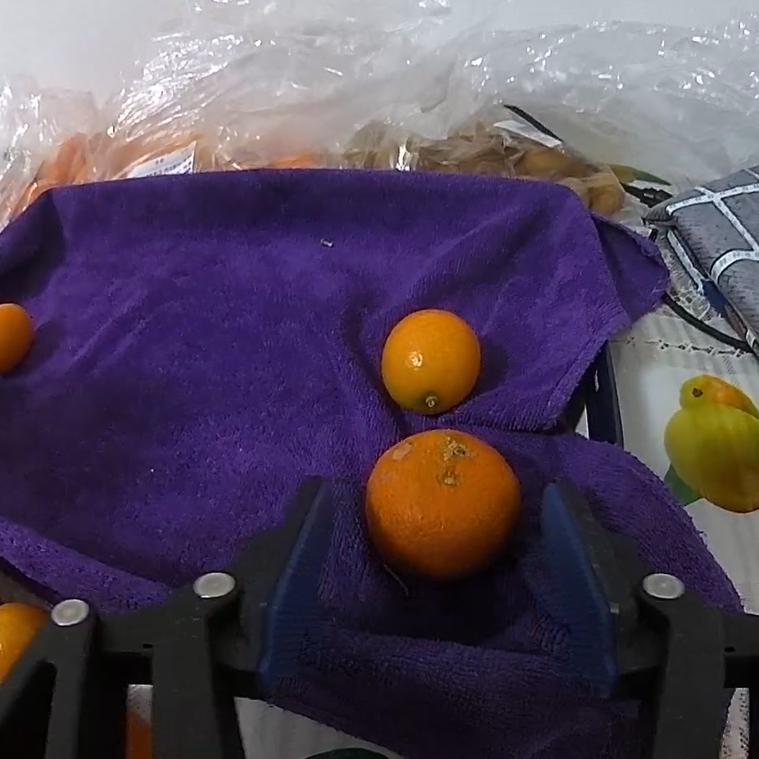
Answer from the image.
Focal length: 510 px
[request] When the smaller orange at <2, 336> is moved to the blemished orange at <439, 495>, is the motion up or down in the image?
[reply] down
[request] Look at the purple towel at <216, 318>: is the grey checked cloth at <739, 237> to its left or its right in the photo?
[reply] right
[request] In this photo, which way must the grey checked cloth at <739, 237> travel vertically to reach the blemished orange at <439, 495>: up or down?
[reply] down
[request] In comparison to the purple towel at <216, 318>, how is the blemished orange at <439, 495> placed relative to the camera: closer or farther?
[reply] closer
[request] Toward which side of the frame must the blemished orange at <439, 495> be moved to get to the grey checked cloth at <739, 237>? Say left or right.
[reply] right
